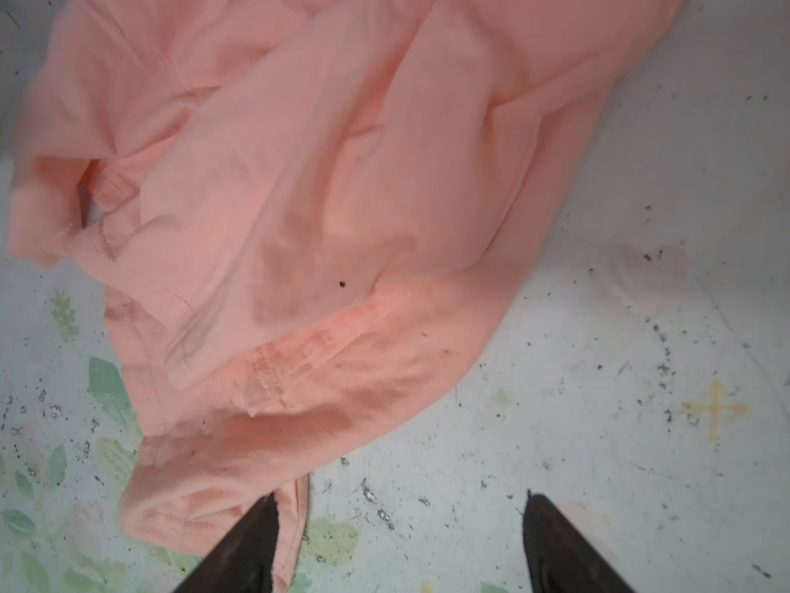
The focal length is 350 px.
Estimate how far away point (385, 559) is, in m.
0.210
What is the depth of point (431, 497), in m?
0.201
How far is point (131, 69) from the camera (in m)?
0.193
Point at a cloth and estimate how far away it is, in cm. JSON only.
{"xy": [322, 147], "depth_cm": 15.6}
